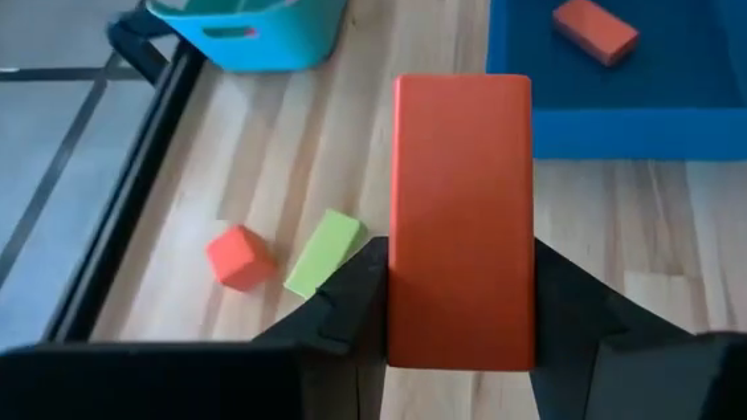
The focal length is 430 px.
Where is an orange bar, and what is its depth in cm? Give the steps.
Pixel: (462, 213)
Edges: (461, 74), (461, 368)
Apparent size = 368 - 74 = 294 px
Physical size: about 6.1 cm
Distance from the camera = focal length * physical size / apparent size = 430 * 6.1 / 294 = 8.9 cm
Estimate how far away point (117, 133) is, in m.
1.607
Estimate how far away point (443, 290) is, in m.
0.086
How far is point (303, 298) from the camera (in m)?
0.289
